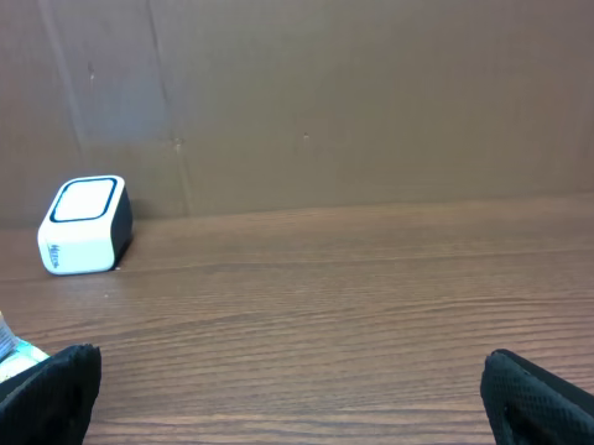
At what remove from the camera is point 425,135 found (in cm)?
59.5

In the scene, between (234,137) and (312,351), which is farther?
(234,137)

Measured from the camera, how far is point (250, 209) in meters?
0.645

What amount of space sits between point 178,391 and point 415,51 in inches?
19.70

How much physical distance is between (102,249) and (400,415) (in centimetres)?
38.2

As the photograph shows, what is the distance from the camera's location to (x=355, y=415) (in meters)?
0.291

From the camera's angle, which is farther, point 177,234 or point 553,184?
point 553,184

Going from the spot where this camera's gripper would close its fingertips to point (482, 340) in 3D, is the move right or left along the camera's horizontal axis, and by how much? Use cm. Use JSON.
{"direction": "right", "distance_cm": 16.4}

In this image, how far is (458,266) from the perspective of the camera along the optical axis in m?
0.462

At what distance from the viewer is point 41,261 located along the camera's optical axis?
534 mm

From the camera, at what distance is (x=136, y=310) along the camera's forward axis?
16.66 inches

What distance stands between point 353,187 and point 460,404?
0.387 metres

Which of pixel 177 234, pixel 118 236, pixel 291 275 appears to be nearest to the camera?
pixel 291 275

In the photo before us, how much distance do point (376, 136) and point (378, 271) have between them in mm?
228

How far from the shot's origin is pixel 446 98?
0.572 metres

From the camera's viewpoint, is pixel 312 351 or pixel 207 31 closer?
pixel 312 351

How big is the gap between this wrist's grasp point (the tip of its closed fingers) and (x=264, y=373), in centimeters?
25.7

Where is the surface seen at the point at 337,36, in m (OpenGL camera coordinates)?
(0.054, 0.248, -0.533)

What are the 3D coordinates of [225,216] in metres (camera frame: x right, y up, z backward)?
(-0.111, 0.009, -0.629)

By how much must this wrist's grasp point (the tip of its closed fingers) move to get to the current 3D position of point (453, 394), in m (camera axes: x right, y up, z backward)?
(0.119, -0.095, -0.207)

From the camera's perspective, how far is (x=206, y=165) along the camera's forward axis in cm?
61.1

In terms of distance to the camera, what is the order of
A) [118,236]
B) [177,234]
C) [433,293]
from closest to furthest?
[433,293]
[118,236]
[177,234]

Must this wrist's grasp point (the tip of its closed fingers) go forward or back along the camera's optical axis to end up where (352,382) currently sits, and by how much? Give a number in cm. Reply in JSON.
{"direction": "forward", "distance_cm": 22.5}

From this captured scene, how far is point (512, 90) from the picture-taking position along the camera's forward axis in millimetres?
568

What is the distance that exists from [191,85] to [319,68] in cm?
18.1

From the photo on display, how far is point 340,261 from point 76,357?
413mm

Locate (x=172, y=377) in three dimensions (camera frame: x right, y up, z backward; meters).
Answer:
(-0.104, -0.130, -0.335)
